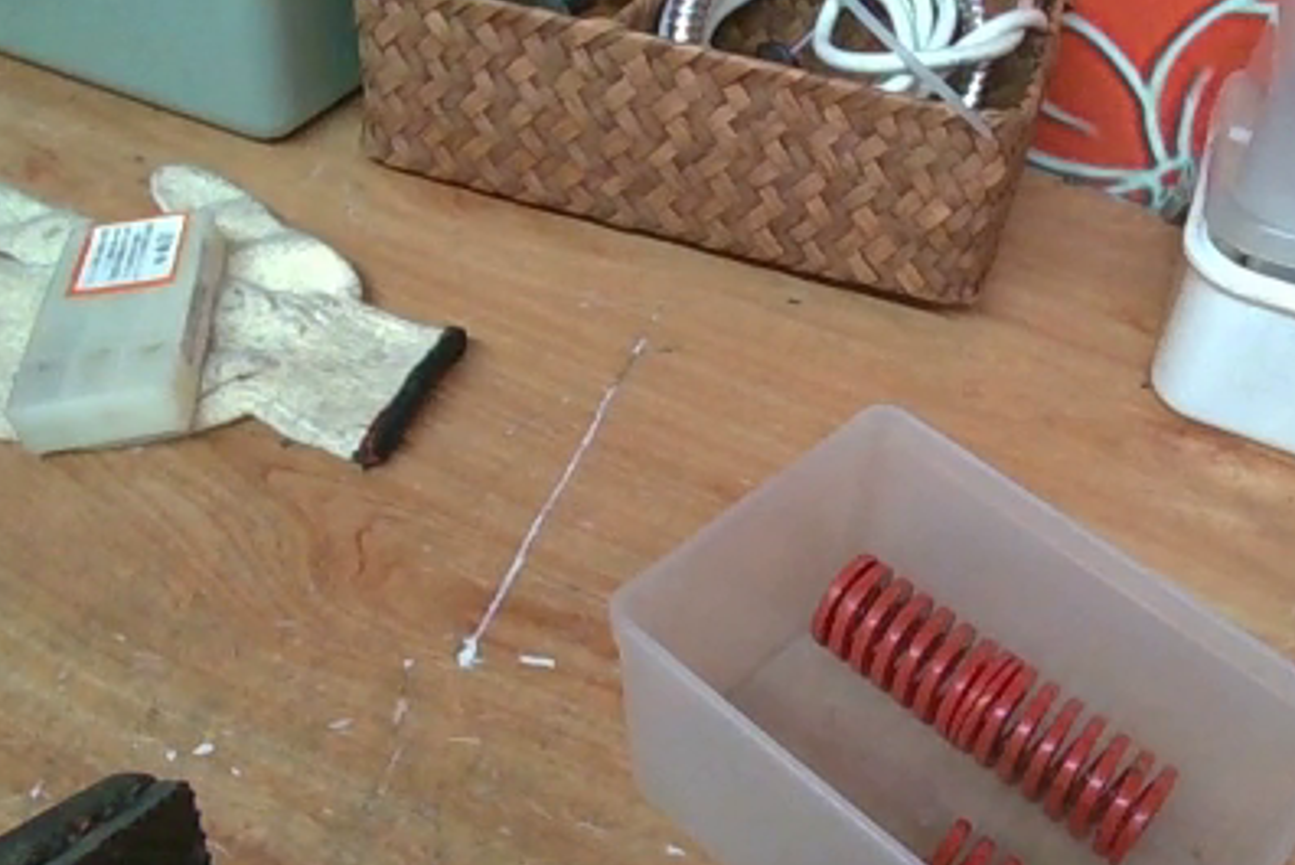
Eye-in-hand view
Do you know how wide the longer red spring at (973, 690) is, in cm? 2.7 centimeters
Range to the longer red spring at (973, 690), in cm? 33.2 centimeters
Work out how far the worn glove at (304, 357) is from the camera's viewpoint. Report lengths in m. 0.419 meters
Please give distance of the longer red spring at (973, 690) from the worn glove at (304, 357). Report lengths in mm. 243 millimeters
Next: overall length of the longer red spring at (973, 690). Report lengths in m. 0.102 meters
